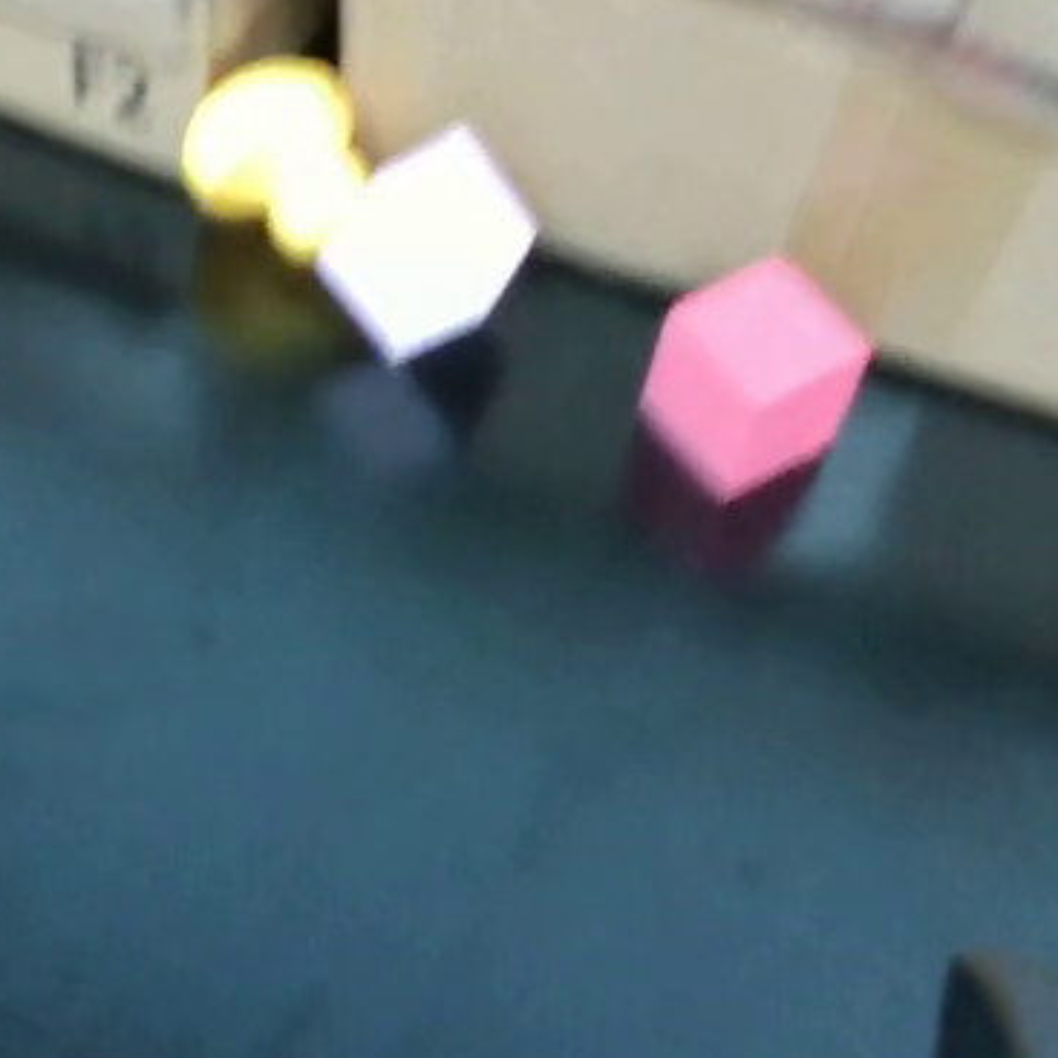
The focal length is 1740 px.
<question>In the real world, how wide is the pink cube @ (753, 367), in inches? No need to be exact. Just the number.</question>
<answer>2</answer>
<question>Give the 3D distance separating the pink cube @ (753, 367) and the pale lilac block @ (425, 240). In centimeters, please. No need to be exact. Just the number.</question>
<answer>10</answer>
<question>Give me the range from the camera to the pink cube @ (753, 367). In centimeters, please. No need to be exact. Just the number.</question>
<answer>43</answer>
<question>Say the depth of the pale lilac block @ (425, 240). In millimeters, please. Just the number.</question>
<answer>464</answer>
